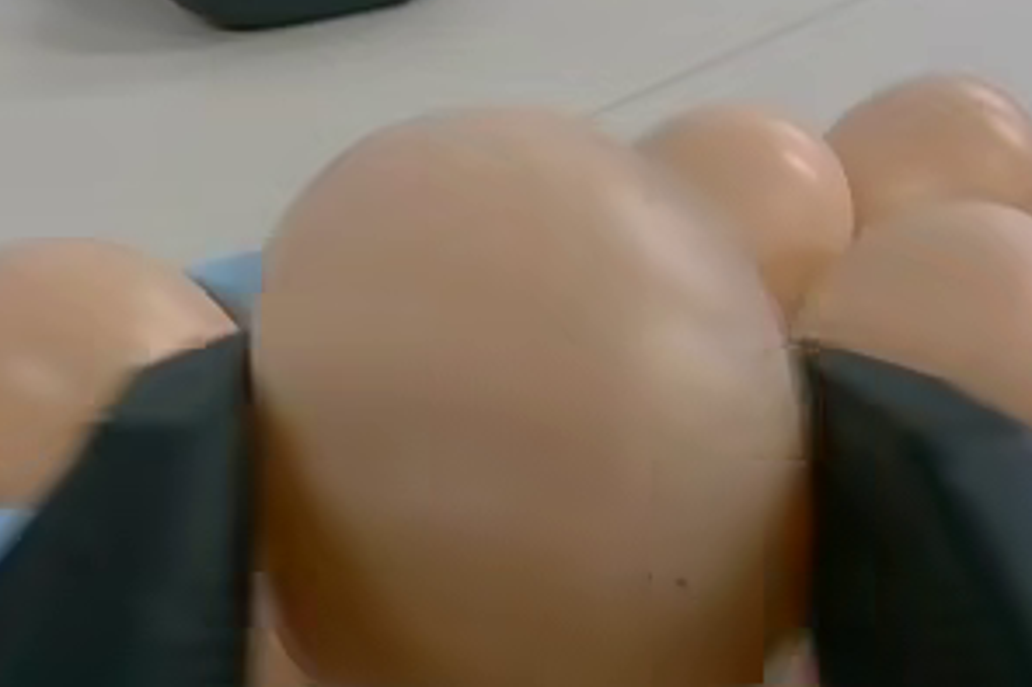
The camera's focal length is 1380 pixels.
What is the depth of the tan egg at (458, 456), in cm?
9.2
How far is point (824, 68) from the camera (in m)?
0.396
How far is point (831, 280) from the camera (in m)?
0.198
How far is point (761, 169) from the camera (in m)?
0.222
